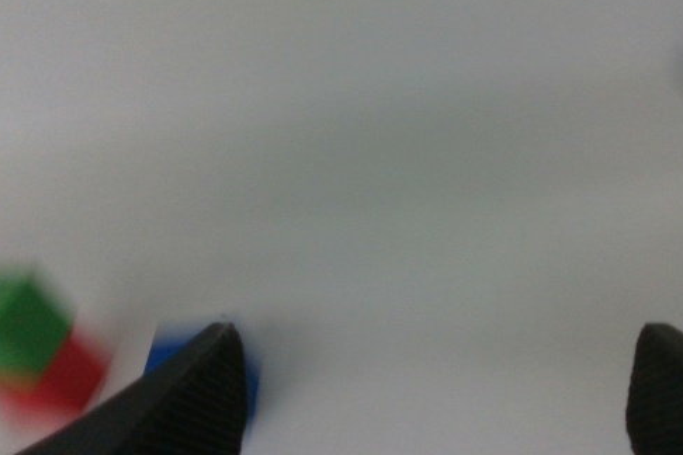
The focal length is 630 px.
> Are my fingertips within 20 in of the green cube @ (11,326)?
yes
